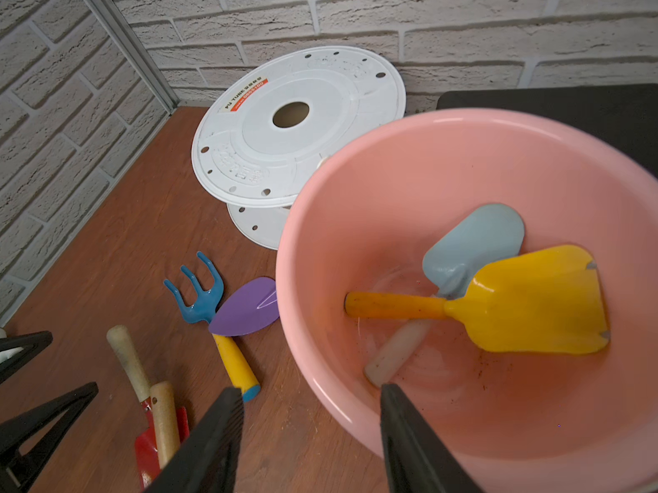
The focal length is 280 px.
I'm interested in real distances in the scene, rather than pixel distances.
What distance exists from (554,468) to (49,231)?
0.82 metres

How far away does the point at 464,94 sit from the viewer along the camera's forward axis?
38.1 cm

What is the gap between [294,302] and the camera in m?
0.17

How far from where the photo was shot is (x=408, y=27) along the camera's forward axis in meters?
0.40

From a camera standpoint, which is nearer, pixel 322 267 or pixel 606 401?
pixel 606 401

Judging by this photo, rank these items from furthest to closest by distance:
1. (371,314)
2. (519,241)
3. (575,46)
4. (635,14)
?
(575,46) → (635,14) → (371,314) → (519,241)

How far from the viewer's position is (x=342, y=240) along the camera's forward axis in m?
0.26

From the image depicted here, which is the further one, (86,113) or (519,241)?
(86,113)

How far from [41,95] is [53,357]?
0.47 metres

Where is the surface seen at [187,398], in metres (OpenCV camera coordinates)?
(-0.175, 0.175, 0.339)

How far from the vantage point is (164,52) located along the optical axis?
0.62m

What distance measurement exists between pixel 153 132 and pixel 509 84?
79.1 centimetres

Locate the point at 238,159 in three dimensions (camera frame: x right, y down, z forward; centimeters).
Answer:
(-12.4, -11.0, 37.2)

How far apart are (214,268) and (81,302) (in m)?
0.25

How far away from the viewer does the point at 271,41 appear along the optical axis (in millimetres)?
500

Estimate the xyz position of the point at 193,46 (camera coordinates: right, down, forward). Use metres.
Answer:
(-0.291, -0.398, 0.576)

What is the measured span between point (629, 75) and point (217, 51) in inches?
25.74

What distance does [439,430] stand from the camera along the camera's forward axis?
8.53 inches

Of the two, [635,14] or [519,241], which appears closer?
[519,241]

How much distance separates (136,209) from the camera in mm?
524

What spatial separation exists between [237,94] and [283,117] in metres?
0.11

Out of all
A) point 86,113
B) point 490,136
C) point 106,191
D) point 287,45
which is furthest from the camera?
point 106,191

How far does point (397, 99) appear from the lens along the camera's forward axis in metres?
0.36
